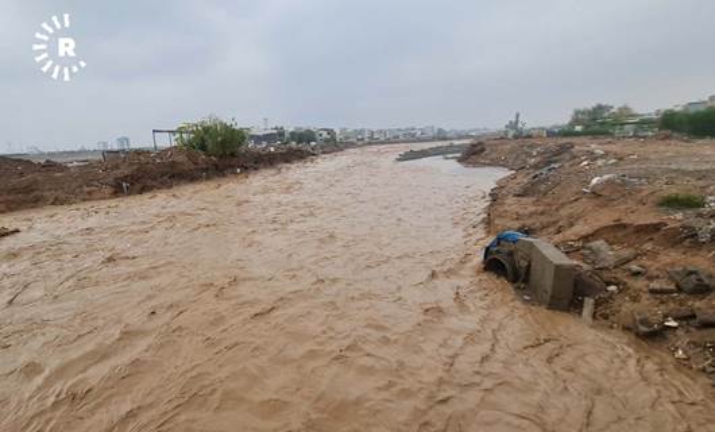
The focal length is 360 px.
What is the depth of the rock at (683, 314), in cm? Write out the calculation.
Edges: (667, 315), (695, 314)
Physical span ≈ 33.8 cm
Apparent span = √((695 - 667)² + (315 - 314)²) = 28 px
Depth = focal length × physical span / apparent span = 360 × 33.8 / 28 = 434.6 cm
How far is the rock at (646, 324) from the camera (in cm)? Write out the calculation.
Edges: (633, 325), (663, 325)
Physical span ≈ 37.4 cm
Apparent span = 663 - 633 = 30 px
Depth = focal length × physical span / apparent span = 360 × 37.4 / 30 = 448.8 cm
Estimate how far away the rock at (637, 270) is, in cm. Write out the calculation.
Edges: (626, 270), (646, 270)
Physical span ≈ 30.1 cm
Apparent span = 646 - 626 = 20 px
Depth = focal length × physical span / apparent span = 360 × 30.1 / 20 = 541.8 cm
